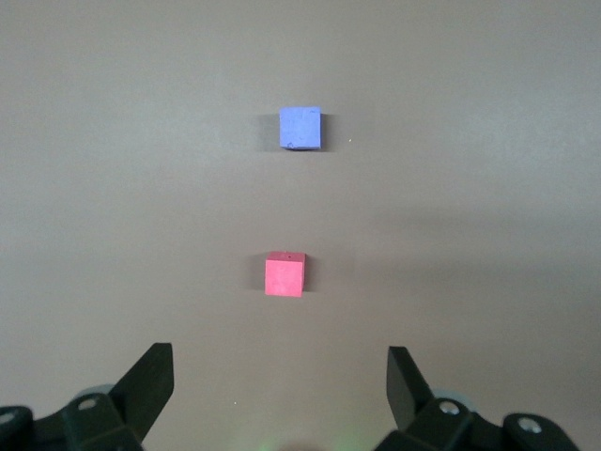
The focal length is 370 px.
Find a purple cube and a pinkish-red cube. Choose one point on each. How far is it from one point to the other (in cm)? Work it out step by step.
Purple cube: at (300, 127), depth ~ 54.7 cm
Pinkish-red cube: at (285, 274), depth ~ 58.8 cm
Offset in the image plane ~ 22.8 cm
Depth offset = 58.8 - 54.7 = 4.1 cm
Distance = sqrt(offset in the image plane**2 + depth offset**2) = sqrt(22.8**2 + 4.1**2) = 23.2 cm
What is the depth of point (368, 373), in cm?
66.9
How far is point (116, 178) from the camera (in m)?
0.64
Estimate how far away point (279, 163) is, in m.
0.62
